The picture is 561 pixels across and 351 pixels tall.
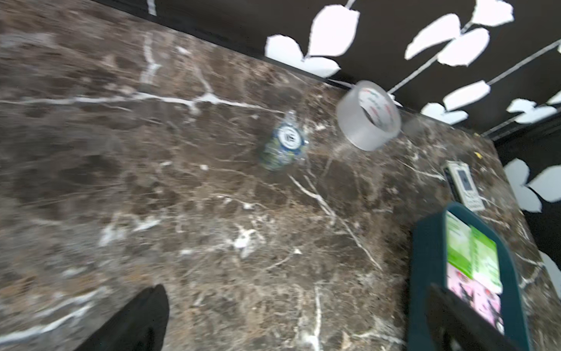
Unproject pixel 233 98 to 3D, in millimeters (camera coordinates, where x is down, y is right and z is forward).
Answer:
(-93, -59, 331)

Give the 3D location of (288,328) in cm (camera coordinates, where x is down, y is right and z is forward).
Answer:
(14.0, 1.0, 26.8)

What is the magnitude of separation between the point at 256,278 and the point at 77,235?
0.505ft

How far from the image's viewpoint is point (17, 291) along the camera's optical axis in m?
0.199

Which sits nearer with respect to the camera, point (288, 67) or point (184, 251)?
point (184, 251)

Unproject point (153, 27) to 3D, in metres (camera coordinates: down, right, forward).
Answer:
(-0.168, -0.152, 0.312)

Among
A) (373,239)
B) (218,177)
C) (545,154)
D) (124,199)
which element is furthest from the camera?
(545,154)

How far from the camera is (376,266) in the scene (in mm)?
343

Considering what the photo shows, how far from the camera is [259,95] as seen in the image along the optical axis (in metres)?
0.350

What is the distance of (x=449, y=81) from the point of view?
0.483 m

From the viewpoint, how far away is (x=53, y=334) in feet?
0.655

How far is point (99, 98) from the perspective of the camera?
26.1 cm

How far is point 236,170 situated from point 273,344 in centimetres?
16.6

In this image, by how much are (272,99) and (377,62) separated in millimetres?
220

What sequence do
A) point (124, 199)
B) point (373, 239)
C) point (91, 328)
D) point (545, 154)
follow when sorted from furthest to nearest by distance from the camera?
point (545, 154) → point (373, 239) → point (124, 199) → point (91, 328)

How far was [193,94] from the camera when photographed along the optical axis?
1.008 feet

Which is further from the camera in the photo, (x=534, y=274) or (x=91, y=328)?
(x=534, y=274)

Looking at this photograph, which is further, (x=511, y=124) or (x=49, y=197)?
(x=511, y=124)

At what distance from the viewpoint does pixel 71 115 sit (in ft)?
0.808

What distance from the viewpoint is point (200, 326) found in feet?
0.778

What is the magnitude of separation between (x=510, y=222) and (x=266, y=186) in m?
0.599

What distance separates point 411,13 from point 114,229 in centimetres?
44.1

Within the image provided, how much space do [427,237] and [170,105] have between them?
0.367m
